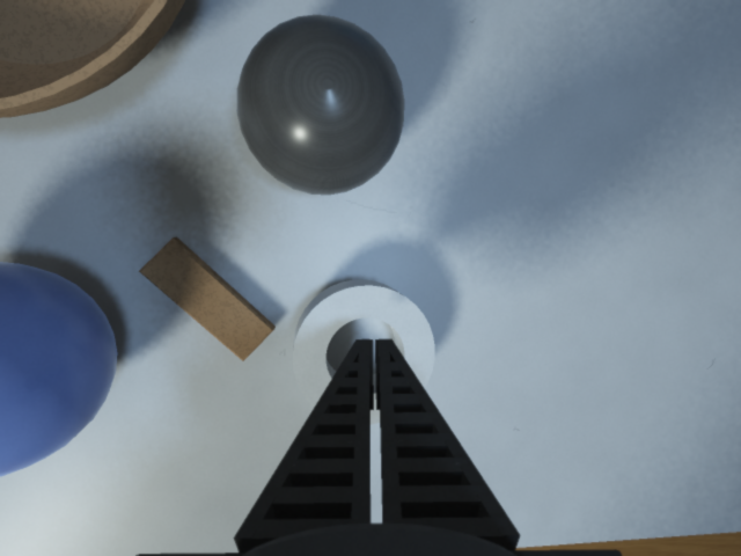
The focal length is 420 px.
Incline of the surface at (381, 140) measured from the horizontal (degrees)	50°
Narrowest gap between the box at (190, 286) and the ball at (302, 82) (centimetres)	4.6 centimetres
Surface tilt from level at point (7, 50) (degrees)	0°
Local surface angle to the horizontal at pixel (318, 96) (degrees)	10°
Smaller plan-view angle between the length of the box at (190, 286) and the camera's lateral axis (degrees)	45°
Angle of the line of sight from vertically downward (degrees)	12°
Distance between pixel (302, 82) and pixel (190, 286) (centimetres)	9.1 centimetres
